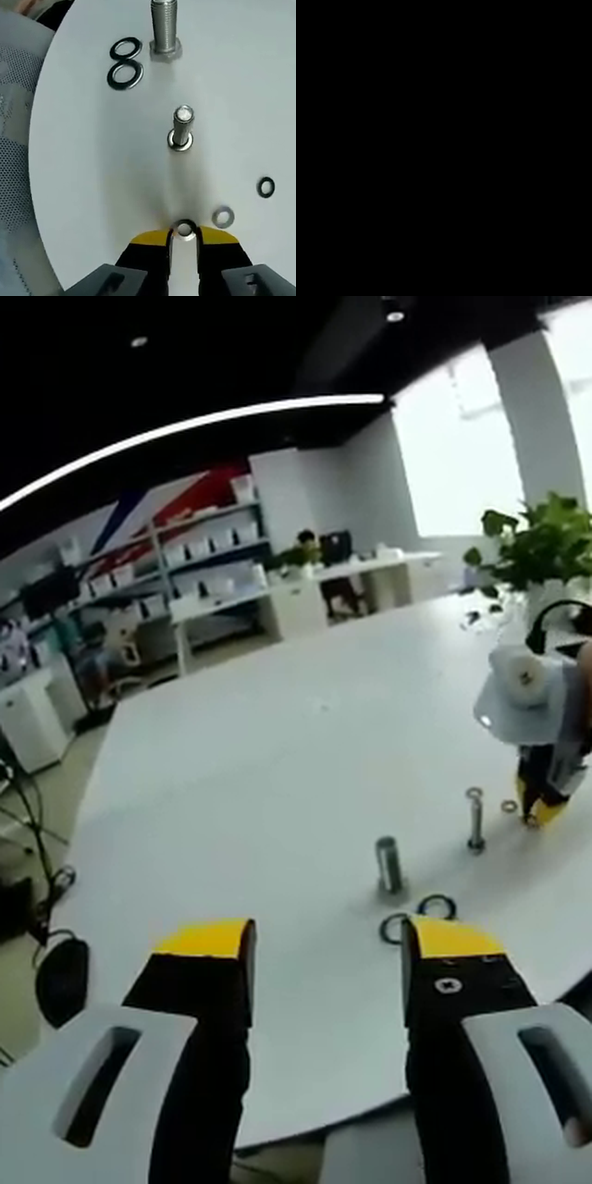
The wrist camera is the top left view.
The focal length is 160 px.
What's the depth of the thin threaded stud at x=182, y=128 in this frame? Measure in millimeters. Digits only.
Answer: 74
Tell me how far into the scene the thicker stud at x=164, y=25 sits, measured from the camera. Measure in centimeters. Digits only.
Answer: 9.9
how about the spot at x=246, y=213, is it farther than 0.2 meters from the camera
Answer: no
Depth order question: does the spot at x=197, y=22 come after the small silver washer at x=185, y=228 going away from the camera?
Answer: yes
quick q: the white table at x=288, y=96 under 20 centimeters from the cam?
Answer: yes
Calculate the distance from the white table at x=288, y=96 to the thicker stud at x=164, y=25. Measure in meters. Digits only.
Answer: 0.142
